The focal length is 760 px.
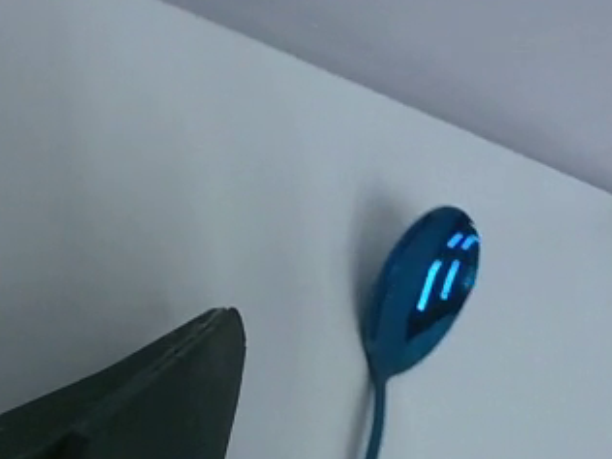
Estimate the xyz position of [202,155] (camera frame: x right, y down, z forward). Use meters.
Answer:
(-0.022, -0.016, 0.172)

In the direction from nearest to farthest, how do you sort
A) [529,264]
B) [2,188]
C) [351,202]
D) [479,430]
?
1. [2,188]
2. [351,202]
3. [479,430]
4. [529,264]

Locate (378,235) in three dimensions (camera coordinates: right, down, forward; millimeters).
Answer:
(22, 2, 224)

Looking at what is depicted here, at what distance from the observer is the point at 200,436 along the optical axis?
0.13 m

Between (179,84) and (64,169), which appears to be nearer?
(64,169)

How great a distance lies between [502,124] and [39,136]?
227 mm

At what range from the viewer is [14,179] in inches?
5.33

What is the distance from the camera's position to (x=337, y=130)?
0.22m

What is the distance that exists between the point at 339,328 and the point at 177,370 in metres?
0.09

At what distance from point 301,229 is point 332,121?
3.8 centimetres

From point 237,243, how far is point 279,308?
1.9 cm

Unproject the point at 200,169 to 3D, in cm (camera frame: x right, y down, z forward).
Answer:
(-2.2, -1.3, 17.1)

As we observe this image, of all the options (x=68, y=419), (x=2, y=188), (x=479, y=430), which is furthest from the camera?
(x=479, y=430)

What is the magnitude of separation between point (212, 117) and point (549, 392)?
0.20 metres

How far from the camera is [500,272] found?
0.951 feet

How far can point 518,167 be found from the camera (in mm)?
330

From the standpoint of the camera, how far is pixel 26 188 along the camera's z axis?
0.449ft

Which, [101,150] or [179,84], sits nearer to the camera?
[101,150]

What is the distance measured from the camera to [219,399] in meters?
0.14

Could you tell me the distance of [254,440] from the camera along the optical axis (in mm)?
167

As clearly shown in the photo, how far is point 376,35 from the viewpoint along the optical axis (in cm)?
22.7

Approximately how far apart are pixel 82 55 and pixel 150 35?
0.066 feet

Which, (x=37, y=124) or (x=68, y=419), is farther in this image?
(x=37, y=124)
